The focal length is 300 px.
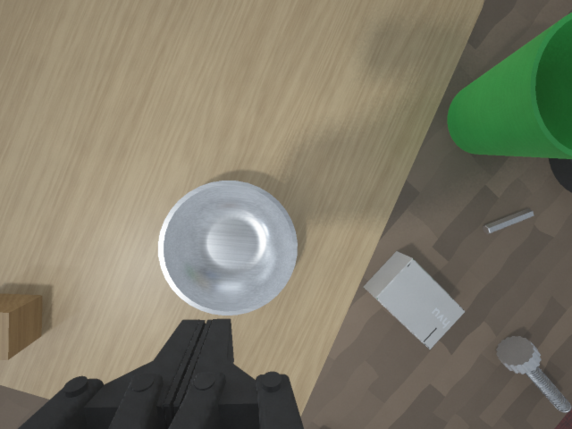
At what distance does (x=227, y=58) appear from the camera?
22.0 cm

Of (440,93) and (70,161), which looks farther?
(440,93)

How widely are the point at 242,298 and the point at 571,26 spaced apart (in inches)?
10.25

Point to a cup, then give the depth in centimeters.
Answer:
(511, 103), 17.3 centimeters

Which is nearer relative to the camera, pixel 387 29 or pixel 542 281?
pixel 387 29

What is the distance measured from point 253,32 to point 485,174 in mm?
218

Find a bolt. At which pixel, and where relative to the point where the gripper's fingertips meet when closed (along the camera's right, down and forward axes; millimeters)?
[527,361], offset (218, 76, 142)

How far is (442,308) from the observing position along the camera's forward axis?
0.754 feet

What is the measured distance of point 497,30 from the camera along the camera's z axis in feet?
0.797

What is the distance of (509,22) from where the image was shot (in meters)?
0.243

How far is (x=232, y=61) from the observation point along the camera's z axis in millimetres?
221

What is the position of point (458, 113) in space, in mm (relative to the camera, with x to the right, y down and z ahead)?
(130, -75, 227)

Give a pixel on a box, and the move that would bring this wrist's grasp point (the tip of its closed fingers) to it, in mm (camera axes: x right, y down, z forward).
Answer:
[414,298], offset (121, 22, 128)

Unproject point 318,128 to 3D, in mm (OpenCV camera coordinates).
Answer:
(25, -66, 232)

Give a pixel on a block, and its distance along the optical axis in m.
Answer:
(19, 323), 0.198 m

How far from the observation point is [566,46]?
18.9 centimetres

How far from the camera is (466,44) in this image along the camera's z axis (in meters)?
0.241

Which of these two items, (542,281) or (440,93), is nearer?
(440,93)

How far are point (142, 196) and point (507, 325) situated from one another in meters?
0.325

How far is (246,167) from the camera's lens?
0.229m

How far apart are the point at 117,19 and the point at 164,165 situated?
0.104 meters

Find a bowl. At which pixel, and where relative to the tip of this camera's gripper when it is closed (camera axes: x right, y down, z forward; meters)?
[228, 248], offset (-0.018, -0.016, 0.130)
